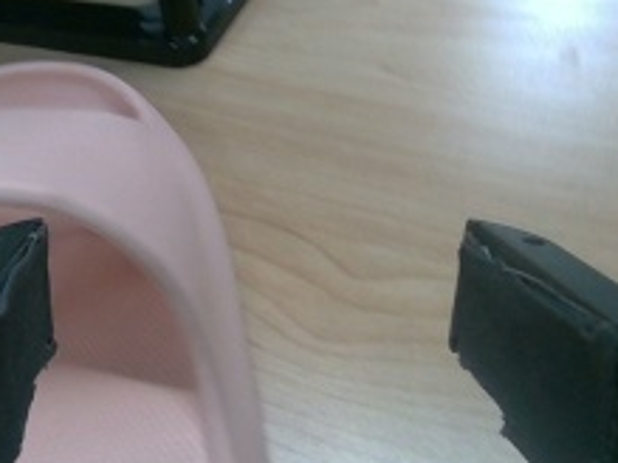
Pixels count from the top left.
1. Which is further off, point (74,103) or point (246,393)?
Point (74,103) is the more distant one.
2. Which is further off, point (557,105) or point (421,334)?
Point (557,105) is the more distant one.
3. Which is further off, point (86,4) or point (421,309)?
Point (86,4) is the more distant one.
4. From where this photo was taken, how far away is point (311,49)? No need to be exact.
Point (311,49) sits about 0.29 m away.
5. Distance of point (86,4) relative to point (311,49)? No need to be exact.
About 0.12 m.
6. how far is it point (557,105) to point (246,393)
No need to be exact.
Straight line: 0.17 m.
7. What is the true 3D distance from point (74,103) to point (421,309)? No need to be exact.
I get 0.14 m.
